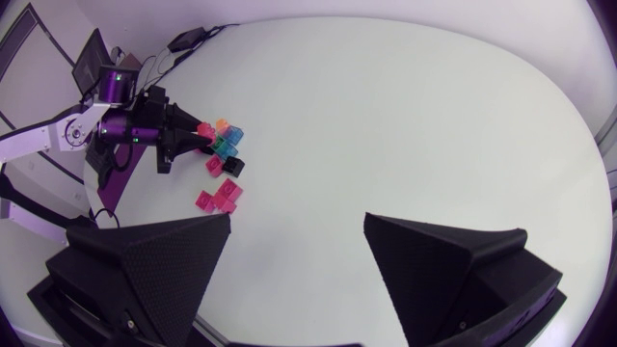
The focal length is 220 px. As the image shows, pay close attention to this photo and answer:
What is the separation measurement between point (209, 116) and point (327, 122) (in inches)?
12.19

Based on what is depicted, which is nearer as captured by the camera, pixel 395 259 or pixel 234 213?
pixel 395 259

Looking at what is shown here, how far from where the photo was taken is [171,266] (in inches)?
2.27

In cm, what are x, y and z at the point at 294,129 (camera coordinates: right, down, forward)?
(-1.1, -6.2, 41.4)

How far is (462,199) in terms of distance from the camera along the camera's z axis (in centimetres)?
26.2

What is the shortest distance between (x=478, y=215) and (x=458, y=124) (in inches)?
6.60

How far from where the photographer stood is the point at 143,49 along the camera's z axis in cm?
131.5

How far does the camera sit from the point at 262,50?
61.0 centimetres

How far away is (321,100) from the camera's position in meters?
0.43

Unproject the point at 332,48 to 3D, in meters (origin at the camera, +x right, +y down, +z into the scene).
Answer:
(0.083, -0.298, 0.518)

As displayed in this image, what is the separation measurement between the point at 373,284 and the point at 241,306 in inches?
7.87

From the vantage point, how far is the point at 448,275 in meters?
0.05

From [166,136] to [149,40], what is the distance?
5.023ft

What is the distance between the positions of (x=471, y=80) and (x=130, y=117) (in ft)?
2.15

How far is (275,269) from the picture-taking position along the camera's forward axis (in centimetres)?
29.7

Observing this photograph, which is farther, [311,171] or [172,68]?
[172,68]

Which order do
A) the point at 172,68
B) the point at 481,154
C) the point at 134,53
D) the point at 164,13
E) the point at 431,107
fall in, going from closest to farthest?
the point at 481,154, the point at 431,107, the point at 172,68, the point at 164,13, the point at 134,53

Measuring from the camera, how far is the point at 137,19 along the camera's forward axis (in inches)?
37.79

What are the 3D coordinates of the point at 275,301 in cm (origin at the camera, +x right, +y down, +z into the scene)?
(-3.6, 20.2, 27.2)

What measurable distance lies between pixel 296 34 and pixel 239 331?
757 millimetres

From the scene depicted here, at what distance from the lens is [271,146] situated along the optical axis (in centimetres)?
41.0

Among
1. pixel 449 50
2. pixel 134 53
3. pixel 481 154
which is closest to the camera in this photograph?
pixel 481 154

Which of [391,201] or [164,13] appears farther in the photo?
[164,13]
